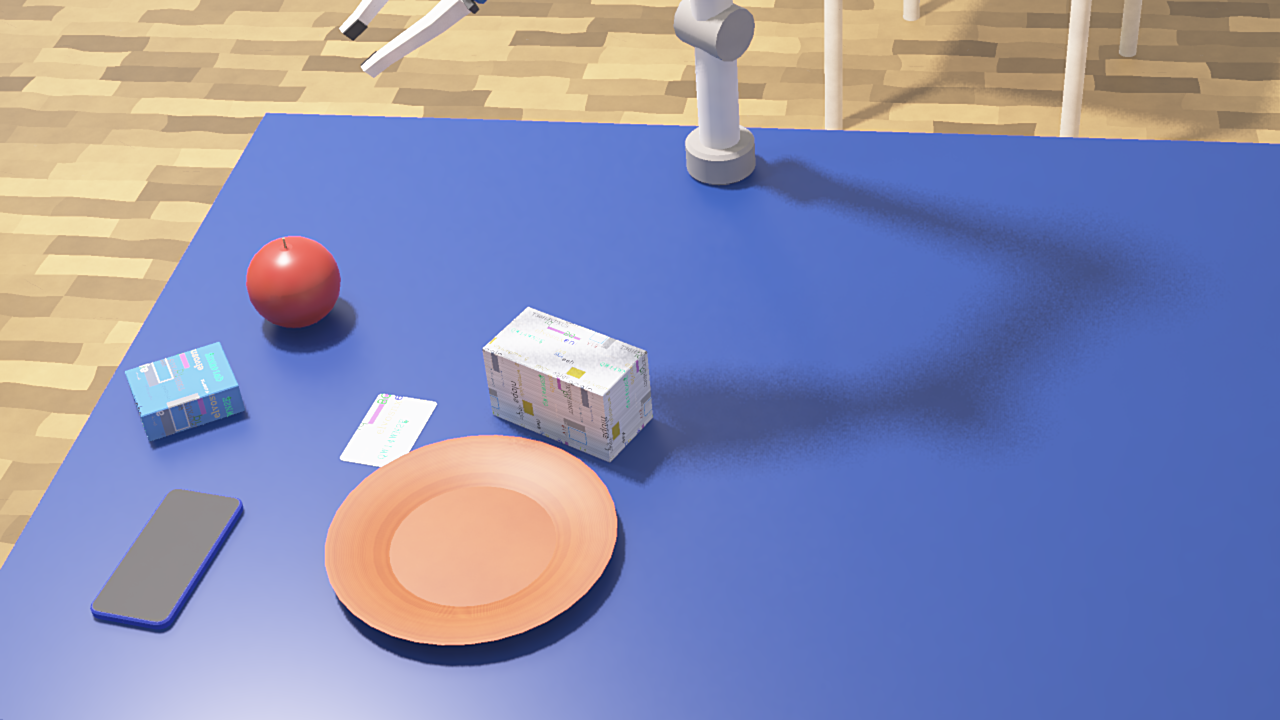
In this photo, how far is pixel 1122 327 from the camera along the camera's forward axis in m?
1.610

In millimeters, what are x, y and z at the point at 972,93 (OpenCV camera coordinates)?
(546, -438, 3056)

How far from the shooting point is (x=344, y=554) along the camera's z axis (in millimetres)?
1443

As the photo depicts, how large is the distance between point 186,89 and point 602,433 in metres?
1.968

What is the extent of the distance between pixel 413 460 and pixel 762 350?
1.055 ft

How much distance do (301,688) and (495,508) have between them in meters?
0.219

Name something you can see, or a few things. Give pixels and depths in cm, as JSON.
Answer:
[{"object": "card", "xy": [388, 430], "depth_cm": 157.1}, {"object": "plate", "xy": [470, 539], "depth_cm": 146.0}]

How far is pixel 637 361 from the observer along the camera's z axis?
150.7 centimetres

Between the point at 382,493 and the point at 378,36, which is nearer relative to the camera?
the point at 382,493

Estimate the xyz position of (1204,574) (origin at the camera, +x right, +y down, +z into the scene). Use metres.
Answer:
(0.420, 0.160, 1.384)

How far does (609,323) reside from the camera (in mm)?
1664

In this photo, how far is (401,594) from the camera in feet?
4.645

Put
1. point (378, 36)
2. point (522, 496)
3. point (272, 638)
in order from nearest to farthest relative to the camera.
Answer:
1. point (272, 638)
2. point (522, 496)
3. point (378, 36)

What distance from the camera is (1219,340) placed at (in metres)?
1.588

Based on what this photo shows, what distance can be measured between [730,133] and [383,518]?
0.552m

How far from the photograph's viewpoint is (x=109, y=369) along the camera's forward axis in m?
2.653

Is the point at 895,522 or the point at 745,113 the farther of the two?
the point at 745,113

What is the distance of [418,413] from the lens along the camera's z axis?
158.6cm
